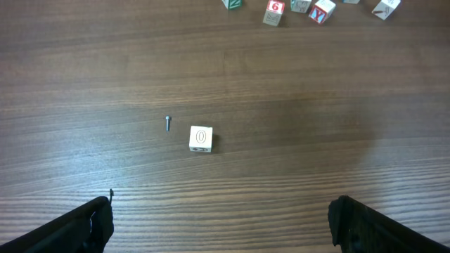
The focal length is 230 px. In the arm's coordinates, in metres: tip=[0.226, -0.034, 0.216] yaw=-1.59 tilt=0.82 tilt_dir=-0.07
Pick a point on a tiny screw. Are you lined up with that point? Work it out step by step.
Tiny screw: pixel (167, 117)
Spot straight below the gripper: (213, 212)
Gap right in the image ≈ -0.074 m
Gap up in the image ≈ 0.136 m
Image right, in the arm's axes = (cos(yaw), sin(yaw)) = (cos(-1.59), sin(-1.59)) = (-0.019, -1.000)
Image up, in the arm's axes = (-sin(yaw), cos(yaw)) = (1.000, -0.019)
Move = gap right × image right + gap up × image up = -0.074 × (-0.019, -1.000) + 0.136 × (1.000, -0.019) = (0.137, 0.071) m
Target = tip + move = (0.226, -0.034) + (0.137, 0.071) = (0.363, 0.037) m
Length of the move = √(0.137² + 0.071²) = 0.154 m
Lined up (within 0.02 m)? 0.154 ≥ 0.02, so no
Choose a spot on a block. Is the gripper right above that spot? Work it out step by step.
Block: pixel (200, 138)
Spot straight below the gripper: (213, 212)
Gap right in the image ≈ -0.021 m
Gap up in the image ≈ 0.096 m
Image right, in the arm's axes = (cos(yaw), sin(yaw)) = (cos(-1.59), sin(-1.59)) = (-0.019, -1.000)
Image up, in the arm's axes = (-sin(yaw), cos(yaw)) = (1.000, -0.019)
Move = gap right × image right + gap up × image up = -0.021 × (-0.019, -1.000) + 0.096 × (1.000, -0.019) = (0.096, 0.019) m
Target = tip + move = (0.226, -0.034) + (0.096, 0.019) = (0.322, -0.015) m
Length of the move = √(0.096² + 0.019²) = 0.098 m
Lined up (within 0.02 m)? 0.098 ≥ 0.02, so no
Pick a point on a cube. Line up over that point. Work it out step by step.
Cube: pixel (275, 17)
Spot straight below the gripper: (213, 212)
Gap right in the image ≈ 0.105 m
Gap up in the image ≈ 0.337 m
Image right, in the arm's axes = (cos(yaw), sin(yaw)) = (cos(-1.59), sin(-1.59)) = (-0.019, -1.000)
Image up, in the arm's axes = (-sin(yaw), cos(yaw)) = (1.000, -0.019)
Move = gap right × image right + gap up × image up = 0.105 × (-0.019, -1.000) + 0.337 × (1.000, -0.019) = (0.335, -0.111) m
Target = tip + move = (0.226, -0.034) + (0.335, -0.111) = (0.561, -0.145) m
Length of the move = √(0.335² + (-0.111)²) = 0.353 m
Lined up before the move (within 0.02 m)? 0.353 ≥ 0.02, so no
